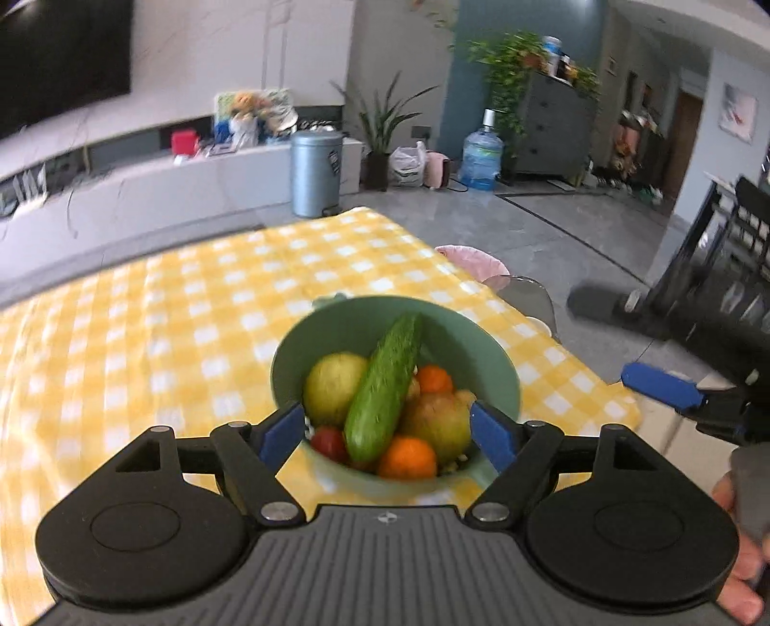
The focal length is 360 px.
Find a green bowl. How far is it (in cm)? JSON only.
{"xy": [343, 324], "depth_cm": 29.7}
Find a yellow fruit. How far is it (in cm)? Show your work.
Pixel: (332, 381)
Endpoints: (315, 426), (344, 352)
Size in pixels = √((344 - 315)² + (426 - 352)²) = 79 px
Actual size ≈ 5.9 cm
Depth = focal length × actual size / size in pixels = 360 × 5.9 / 79 = 26.9 cm
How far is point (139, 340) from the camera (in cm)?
32.6
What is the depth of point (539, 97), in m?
2.16
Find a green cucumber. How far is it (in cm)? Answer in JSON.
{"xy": [378, 400], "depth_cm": 20.1}
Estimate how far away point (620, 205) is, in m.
3.00
